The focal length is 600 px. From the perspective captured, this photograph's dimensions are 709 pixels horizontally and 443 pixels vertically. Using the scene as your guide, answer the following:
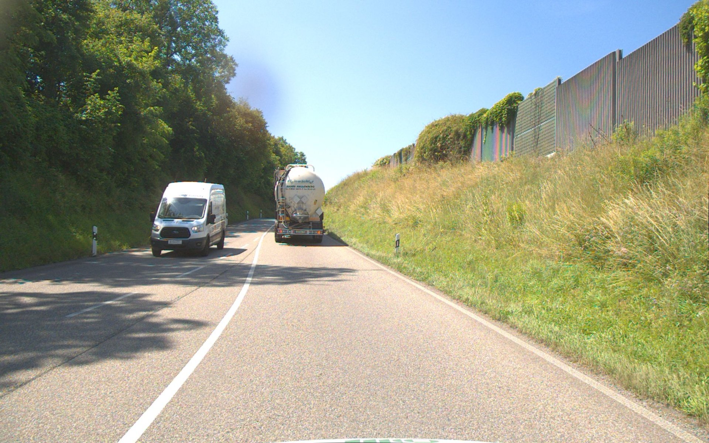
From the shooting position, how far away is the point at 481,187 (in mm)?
23312

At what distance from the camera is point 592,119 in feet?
77.6

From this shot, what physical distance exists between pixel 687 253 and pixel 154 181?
3418 centimetres

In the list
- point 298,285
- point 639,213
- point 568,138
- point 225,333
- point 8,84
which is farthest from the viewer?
point 568,138

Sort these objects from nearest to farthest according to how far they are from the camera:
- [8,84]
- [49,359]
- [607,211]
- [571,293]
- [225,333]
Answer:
[49,359]
[225,333]
[571,293]
[607,211]
[8,84]

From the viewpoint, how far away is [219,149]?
5658 centimetres

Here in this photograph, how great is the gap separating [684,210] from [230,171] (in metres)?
58.4

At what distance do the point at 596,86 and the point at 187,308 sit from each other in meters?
19.0

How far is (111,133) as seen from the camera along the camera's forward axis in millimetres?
27676

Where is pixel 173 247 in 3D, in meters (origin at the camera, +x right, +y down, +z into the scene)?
(-6.90, 1.05, 22.05)

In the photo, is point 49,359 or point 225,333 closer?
point 49,359

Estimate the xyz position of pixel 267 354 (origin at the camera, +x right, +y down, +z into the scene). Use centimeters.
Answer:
(-107, 149, 682)

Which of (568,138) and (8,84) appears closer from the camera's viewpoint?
(8,84)

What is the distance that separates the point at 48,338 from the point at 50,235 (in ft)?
46.5

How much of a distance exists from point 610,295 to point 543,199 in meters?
8.09

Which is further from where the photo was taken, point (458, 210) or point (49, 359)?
point (458, 210)

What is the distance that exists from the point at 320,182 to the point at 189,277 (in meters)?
14.5

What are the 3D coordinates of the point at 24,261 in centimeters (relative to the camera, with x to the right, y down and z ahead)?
(-989, 124, 1756)

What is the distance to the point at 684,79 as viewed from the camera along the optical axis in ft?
59.1

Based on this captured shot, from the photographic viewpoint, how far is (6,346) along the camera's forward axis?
7.31 m

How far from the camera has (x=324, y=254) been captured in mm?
23079

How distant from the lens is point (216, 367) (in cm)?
617

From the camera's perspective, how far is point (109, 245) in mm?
24621
